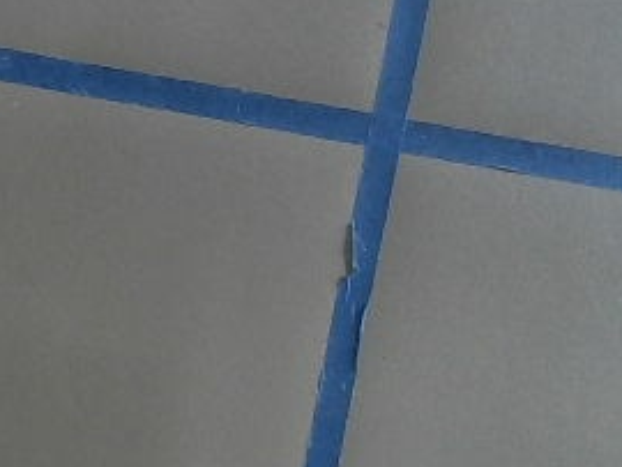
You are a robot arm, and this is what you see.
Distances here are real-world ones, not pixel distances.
**Question:** need distance the point at (268, 277) to the point at (275, 175)
**Answer:** 3.0 cm

**Question:** Give the depth of the point at (291, 143) relative to the camera.
**Answer:** 32.0 cm

**Question:** Depth to the point at (268, 277), please.
**Answer:** 32.0 cm

**Question:** What is the distance between the camera and the point at (79, 449)?
**Answer:** 31.8 cm

**Question:** How far from the camera would you say the point at (401, 320) is?
**Answer:** 32.3 cm

